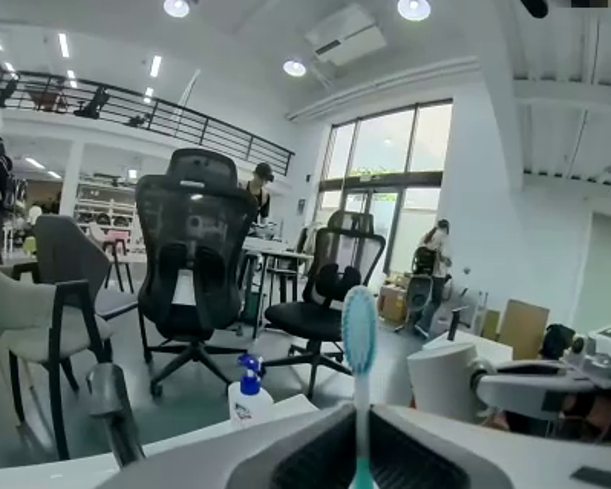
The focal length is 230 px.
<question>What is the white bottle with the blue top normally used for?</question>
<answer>Spraying liquid</answer>
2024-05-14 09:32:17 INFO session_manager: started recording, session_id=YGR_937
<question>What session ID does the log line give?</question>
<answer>The session ID is YGR_937.</answer>
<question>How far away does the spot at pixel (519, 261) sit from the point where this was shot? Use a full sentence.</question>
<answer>The depth of the spot at pixel (519, 261) is 2.39 metres.</answer>
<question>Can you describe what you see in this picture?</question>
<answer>A gripper holds a teal toothbrush upright in a bright, high-ceilinged workspace with office chairs, a spray bottle, tall windows and two people in the background.</answer>
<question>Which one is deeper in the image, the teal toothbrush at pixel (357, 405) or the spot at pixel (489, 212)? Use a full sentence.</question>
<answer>Comparing how far the spot at pixel (489, 212) and the teal toothbrush at pixel (357, 405) are from the camera, the farther is the spot at pixel (489, 212).</answer>
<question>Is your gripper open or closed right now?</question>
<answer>Closed on a toothbrush</answer>
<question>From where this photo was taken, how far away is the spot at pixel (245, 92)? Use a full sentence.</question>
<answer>From the lens, the spot at pixel (245, 92) is about 5.71 metres away.</answer>
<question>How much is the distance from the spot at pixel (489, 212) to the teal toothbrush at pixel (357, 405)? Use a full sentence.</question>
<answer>The 3D distance between the spot at pixel (489, 212) and the teal toothbrush at pixel (357, 405) comes to 3.90 metres.</answer>
